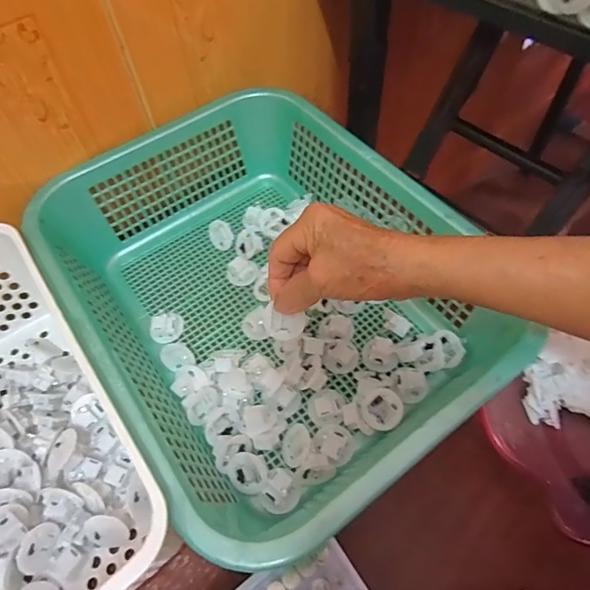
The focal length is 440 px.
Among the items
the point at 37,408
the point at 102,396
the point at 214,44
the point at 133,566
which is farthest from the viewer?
the point at 214,44

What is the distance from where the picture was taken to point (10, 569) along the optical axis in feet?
1.02

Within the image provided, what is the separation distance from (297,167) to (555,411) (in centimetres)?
35.1

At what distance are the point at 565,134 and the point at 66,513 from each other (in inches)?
53.88

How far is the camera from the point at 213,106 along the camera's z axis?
45.1cm

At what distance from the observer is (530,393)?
360mm

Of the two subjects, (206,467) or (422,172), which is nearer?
(206,467)

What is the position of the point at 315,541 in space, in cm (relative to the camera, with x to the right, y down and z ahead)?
(1.2, 14.2, 25.3)

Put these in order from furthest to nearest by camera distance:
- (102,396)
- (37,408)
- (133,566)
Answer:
(37,408)
(102,396)
(133,566)

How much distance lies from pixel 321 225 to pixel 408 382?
6.64 inches

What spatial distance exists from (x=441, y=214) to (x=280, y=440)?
231mm

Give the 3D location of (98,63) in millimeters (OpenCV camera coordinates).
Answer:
(-172, -203, 384)

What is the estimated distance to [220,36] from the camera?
0.45 m

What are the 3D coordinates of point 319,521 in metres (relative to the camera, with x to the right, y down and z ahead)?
(0.014, 0.133, 0.257)

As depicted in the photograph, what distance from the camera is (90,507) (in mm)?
337

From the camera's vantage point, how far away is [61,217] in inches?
16.23

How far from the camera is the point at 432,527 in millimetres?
337

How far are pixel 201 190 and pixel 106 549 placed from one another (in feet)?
1.18

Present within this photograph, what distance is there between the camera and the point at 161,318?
0.42 metres

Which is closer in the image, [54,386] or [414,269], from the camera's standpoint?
[414,269]

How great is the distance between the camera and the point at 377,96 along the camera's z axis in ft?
1.74

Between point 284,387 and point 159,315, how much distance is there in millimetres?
145
